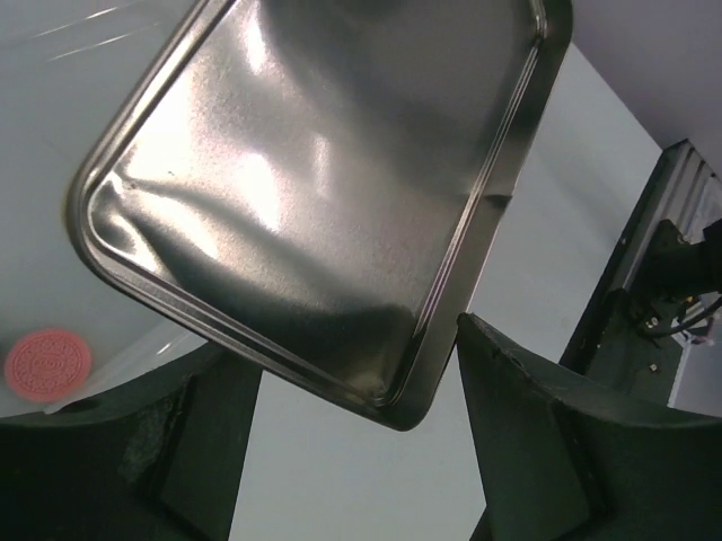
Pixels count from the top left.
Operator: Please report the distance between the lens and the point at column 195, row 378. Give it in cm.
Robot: It's 9.2 centimetres away.
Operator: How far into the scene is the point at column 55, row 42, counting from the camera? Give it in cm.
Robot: Its depth is about 33.7 centimetres.
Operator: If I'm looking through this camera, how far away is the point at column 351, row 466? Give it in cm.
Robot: Its depth is about 33.8 centimetres.
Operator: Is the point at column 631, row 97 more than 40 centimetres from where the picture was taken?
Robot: Yes
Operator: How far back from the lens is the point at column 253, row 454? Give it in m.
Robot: 0.310 metres or so.
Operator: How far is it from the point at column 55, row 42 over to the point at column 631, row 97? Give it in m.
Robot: About 0.800 metres apart.
